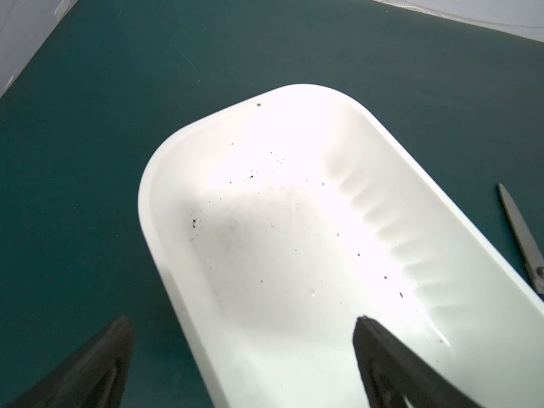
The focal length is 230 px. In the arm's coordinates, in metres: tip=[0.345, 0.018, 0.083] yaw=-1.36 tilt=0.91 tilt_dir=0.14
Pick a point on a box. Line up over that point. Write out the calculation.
Box: pixel (275, 222)
Where the gripper would land: (235, 327)
Offset right in the picture ≈ 0.032 m
Offset up in the picture ≈ 0.072 m
Picture right, in the arm's axes = (cos(yaw), sin(yaw)) = (cos(-1.36), sin(-1.36)) = (0.209, -0.978)
Picture up, in the arm's axes = (-sin(yaw), cos(yaw)) = (0.978, 0.209)
Move = offset right × picture right + offset up × picture up = 0.032 × (0.209, -0.978) + 0.072 × (0.978, 0.209) = (0.077, -0.016) m
Target = tip + move = (0.345, 0.018) + (0.077, -0.016) = (0.422, 0.002) m
Distance to move = √(0.077² + (-0.016)²) = 0.079 m
Lined up before moving (within 0.02 m)? 0.079 ≥ 0.02, so no
